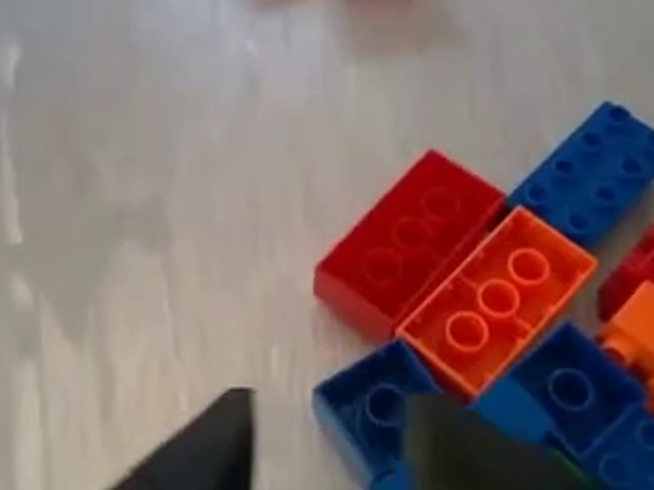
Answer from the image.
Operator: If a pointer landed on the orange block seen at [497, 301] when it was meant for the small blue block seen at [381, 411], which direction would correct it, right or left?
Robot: Left.
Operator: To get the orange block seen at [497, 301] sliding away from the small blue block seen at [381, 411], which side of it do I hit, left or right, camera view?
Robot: Left.
